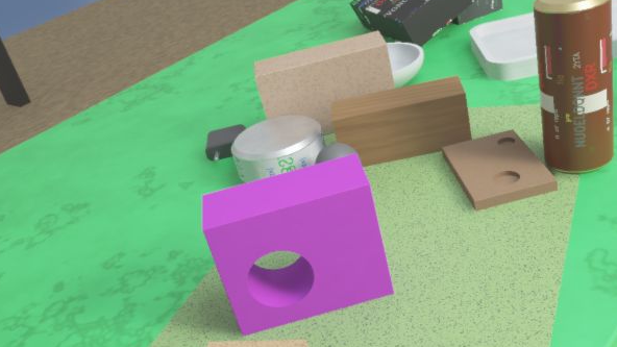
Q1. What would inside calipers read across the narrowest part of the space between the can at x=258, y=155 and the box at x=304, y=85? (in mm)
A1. 5

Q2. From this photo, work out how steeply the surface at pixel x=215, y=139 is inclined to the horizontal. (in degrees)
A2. 0

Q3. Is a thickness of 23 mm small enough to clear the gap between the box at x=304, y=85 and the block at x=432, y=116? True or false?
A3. True.

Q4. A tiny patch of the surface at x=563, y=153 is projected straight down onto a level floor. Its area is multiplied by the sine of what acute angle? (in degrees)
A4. 0

